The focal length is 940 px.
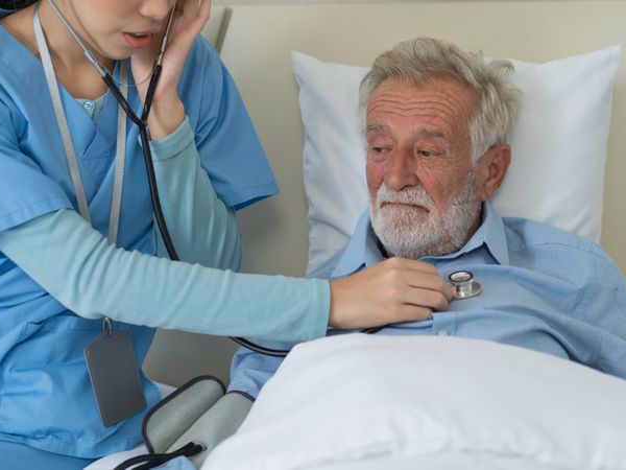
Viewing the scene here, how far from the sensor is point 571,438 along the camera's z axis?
1.01m

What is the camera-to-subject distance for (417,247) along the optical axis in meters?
1.58

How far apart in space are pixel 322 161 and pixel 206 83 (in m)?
0.29

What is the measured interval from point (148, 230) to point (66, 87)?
0.29 metres

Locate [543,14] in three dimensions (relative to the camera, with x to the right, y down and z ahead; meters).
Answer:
(0.45, -0.43, 1.85)

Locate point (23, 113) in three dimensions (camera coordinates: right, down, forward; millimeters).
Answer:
(-434, -182, 1402)

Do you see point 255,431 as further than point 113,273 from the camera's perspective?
No

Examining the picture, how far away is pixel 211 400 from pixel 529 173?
0.70 m

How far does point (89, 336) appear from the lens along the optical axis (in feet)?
4.96

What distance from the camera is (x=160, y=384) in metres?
1.77

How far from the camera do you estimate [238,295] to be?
53.6 inches

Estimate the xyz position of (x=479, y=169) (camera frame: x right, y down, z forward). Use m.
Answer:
(0.29, -0.11, 1.65)

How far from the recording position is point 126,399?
4.94 feet

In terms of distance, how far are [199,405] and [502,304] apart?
1.67 ft

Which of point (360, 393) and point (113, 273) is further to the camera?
point (113, 273)

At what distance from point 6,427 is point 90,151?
44 cm

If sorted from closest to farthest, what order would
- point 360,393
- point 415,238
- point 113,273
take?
point 360,393, point 113,273, point 415,238

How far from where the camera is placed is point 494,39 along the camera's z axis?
6.10ft

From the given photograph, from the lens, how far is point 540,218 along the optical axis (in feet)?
5.62

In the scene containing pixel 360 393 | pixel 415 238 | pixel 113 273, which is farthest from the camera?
pixel 415 238

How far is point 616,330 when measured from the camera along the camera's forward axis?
60.7 inches

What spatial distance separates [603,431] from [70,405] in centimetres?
81

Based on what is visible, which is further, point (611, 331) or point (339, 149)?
point (339, 149)
